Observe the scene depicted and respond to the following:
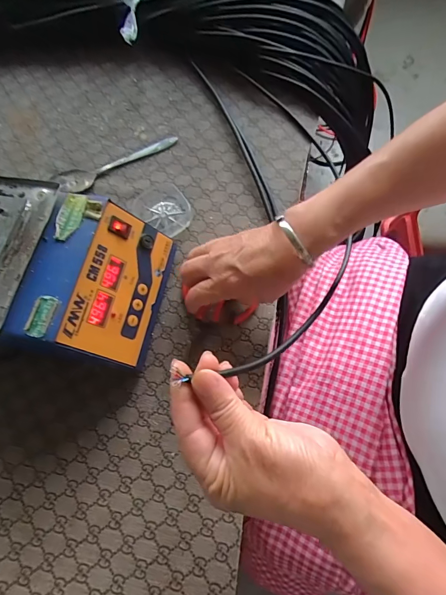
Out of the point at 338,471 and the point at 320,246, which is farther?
the point at 320,246

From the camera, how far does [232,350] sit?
350 millimetres

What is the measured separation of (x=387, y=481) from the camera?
0.316 meters

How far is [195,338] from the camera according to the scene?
13.98 inches

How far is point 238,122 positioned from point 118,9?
188 millimetres

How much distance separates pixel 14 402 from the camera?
1.112ft

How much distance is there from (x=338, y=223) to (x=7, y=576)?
0.394m

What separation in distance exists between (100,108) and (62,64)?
8.7cm

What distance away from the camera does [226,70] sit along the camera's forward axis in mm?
433

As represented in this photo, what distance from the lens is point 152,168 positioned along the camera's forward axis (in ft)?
1.383

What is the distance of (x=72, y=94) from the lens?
1.491 feet

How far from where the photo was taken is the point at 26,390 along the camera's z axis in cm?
34.2

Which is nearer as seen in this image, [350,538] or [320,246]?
[350,538]

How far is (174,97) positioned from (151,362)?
1.057ft

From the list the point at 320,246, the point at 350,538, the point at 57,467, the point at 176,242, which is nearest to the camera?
the point at 350,538

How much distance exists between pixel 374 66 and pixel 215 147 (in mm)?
849

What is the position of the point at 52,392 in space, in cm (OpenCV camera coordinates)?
(-16.2, 9.0, 34.2)

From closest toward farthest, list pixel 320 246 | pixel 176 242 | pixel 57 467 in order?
1. pixel 320 246
2. pixel 57 467
3. pixel 176 242

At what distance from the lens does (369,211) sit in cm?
28.3

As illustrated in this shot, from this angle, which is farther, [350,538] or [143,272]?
[143,272]

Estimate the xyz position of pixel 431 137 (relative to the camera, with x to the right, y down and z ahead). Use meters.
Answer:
(0.149, -0.115, 0.258)

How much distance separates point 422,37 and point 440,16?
0.052 m

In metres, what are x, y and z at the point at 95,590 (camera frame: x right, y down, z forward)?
(-0.102, 0.235, 0.288)
